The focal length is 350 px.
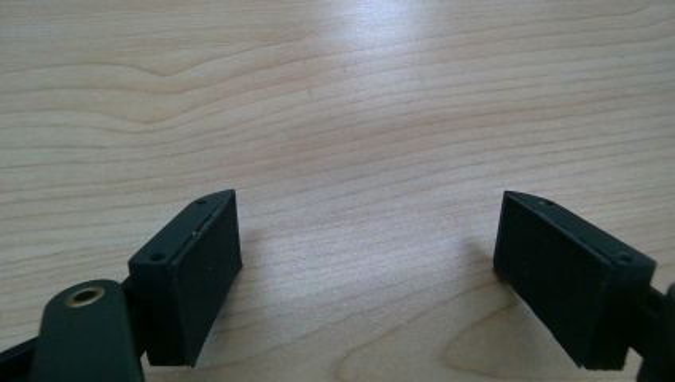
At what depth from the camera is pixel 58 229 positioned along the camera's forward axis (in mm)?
107

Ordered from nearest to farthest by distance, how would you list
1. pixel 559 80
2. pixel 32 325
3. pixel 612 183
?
1. pixel 32 325
2. pixel 612 183
3. pixel 559 80

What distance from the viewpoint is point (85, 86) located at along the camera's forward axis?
0.138 m

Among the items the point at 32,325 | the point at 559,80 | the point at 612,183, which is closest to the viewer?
the point at 32,325

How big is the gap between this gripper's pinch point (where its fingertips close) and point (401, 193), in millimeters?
13

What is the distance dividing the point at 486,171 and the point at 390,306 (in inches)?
2.27

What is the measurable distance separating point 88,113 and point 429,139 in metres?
0.129

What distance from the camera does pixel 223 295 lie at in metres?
0.080

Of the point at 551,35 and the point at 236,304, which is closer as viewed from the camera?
the point at 236,304

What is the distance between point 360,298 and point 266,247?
0.104ft

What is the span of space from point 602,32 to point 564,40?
2.0 centimetres

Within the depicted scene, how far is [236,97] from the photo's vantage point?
0.442 feet

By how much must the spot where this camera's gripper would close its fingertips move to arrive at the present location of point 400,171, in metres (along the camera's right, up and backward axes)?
(0.011, 0.013, -0.006)

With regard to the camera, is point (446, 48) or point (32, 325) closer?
point (32, 325)

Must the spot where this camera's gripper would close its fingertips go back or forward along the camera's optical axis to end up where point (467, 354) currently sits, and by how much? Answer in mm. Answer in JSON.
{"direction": "back", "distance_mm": 22}

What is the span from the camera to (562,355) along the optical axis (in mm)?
90

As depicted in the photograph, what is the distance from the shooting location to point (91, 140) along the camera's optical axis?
0.124 m

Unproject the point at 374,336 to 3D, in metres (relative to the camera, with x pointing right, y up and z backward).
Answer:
(0.011, -0.040, -0.093)

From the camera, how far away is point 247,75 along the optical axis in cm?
14.1

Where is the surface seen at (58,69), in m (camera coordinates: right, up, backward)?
(-0.116, 0.050, -0.143)

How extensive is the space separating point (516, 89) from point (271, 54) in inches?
4.01

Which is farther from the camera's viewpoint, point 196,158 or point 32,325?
point 196,158

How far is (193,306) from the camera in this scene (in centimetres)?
6.6

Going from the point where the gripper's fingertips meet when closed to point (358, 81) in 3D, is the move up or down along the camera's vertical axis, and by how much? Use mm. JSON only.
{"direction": "up", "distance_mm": 50}

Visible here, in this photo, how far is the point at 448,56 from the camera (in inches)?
5.77

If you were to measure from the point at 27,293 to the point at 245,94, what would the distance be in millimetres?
93

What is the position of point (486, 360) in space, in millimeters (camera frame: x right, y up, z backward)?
(39, -45, -90)
